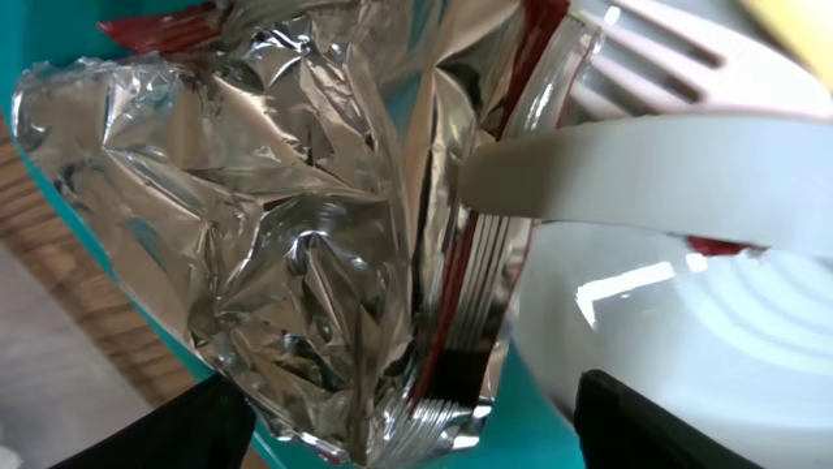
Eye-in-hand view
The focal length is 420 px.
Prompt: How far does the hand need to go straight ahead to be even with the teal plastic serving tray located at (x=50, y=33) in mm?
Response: Roughly 32 mm.

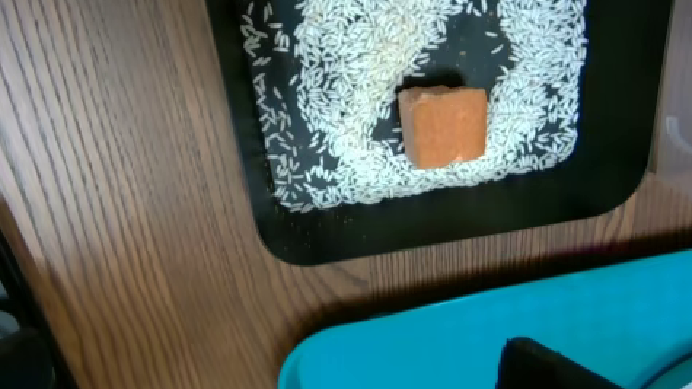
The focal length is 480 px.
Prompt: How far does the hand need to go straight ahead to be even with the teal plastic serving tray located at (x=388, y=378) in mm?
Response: Roughly 162 mm.

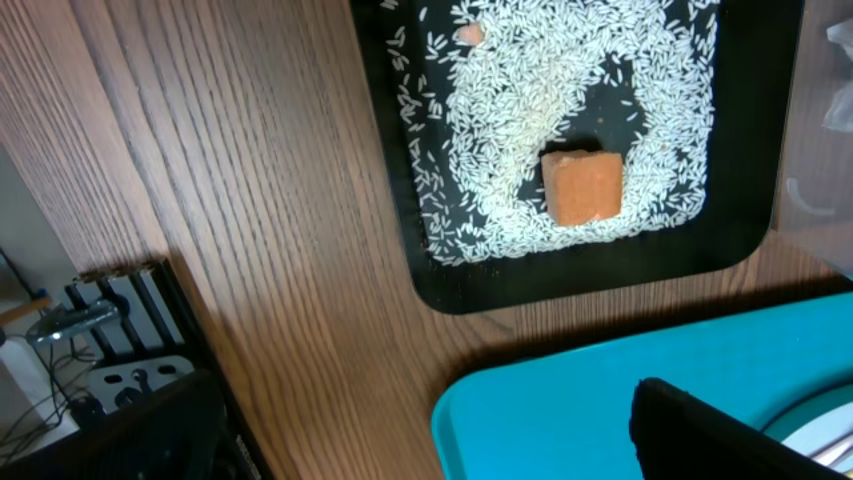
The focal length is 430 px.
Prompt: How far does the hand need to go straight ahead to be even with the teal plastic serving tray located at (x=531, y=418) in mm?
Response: Roughly 161 mm.

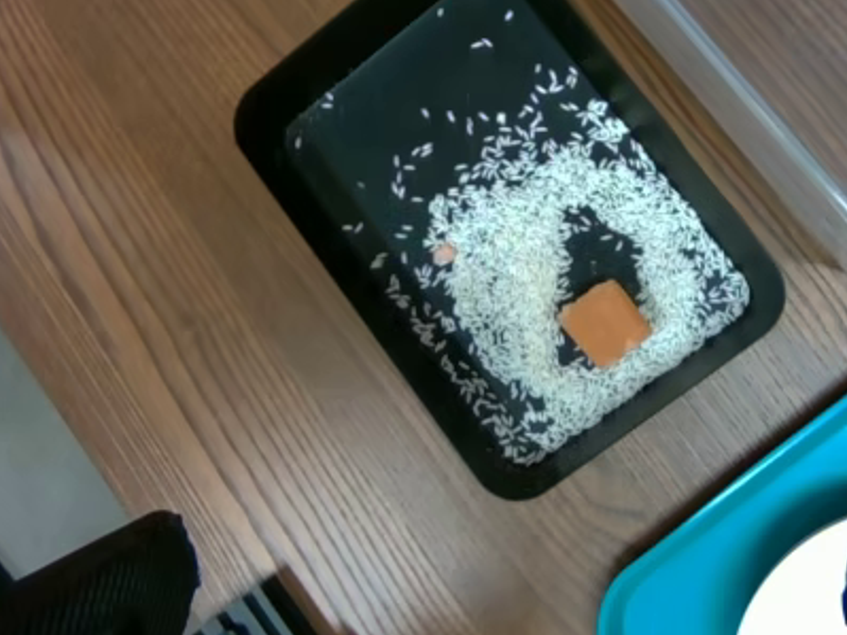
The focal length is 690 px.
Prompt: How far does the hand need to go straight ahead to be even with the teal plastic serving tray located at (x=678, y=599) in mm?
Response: Roughly 202 mm.

